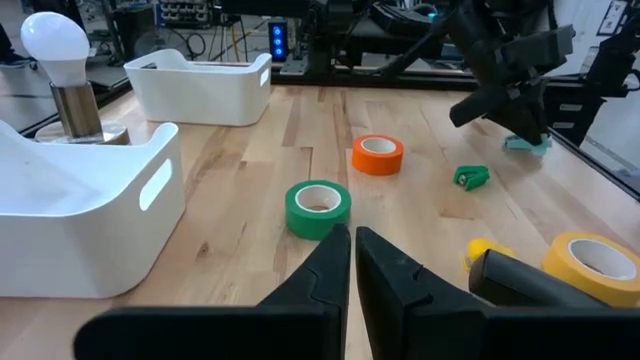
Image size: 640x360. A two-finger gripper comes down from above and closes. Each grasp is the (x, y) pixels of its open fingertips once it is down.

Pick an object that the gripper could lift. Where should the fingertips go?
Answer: [[455, 165], [492, 194]]

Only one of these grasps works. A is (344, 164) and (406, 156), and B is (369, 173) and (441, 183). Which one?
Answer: A

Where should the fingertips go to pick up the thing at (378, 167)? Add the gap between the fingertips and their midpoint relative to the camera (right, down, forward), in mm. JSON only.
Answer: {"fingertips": [[343, 155], [409, 164]], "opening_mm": 81, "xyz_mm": [66, -29, 402]}

